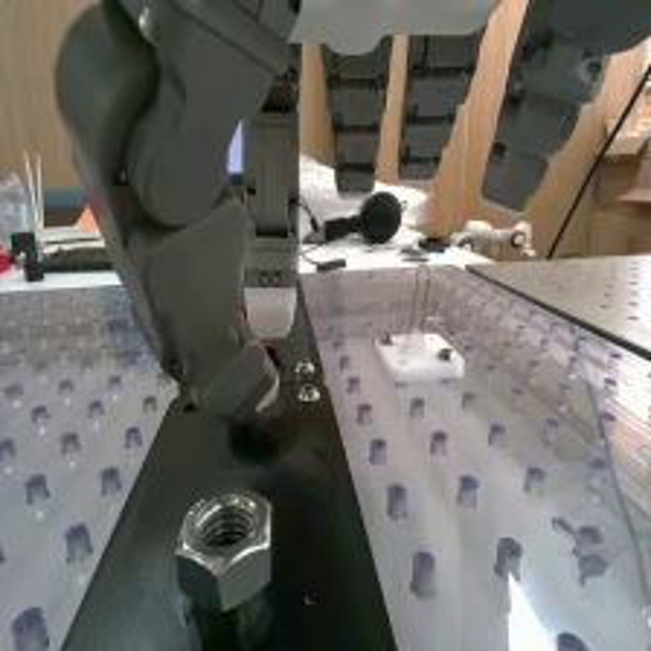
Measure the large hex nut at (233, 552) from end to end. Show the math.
True size ≈ 1.8 cm
Edge pixels: (175, 552), (268, 552)
Size in pixels = 268 − 175 = 93 px
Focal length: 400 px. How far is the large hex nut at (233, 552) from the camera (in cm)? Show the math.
Depth = focal length × true size ÷ size in pixels = 400 × 1.8 ÷ 93 = 7.7 cm
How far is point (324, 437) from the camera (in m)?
0.14
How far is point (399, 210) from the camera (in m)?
1.01
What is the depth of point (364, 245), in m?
0.99
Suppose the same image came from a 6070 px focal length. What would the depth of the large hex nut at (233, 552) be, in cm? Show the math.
Depth = focal length × true size ÷ size in pixels = 6070 × 1.8 ÷ 93 = 117.5 cm
